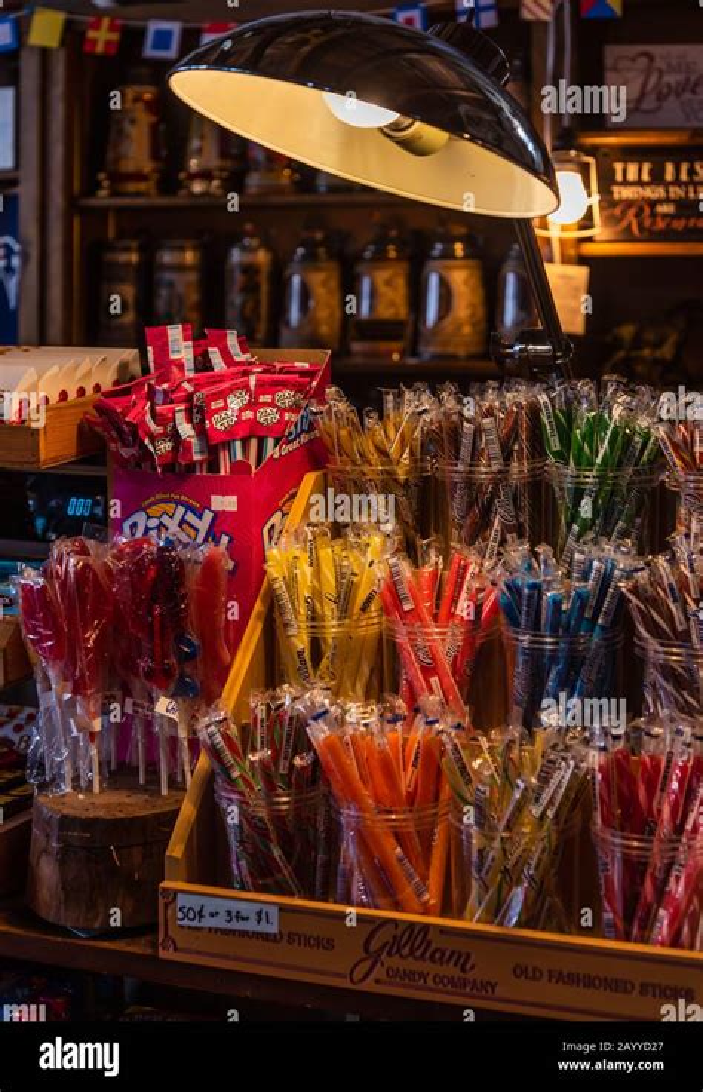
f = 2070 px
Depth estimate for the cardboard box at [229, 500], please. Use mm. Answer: 1677
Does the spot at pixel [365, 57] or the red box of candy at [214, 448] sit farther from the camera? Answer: red box of candy at [214, 448]
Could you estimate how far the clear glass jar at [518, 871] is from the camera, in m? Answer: 1.42
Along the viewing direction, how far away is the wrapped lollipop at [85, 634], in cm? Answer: 158
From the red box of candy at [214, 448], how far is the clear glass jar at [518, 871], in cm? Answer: 48
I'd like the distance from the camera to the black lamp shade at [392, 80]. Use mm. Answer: 1390
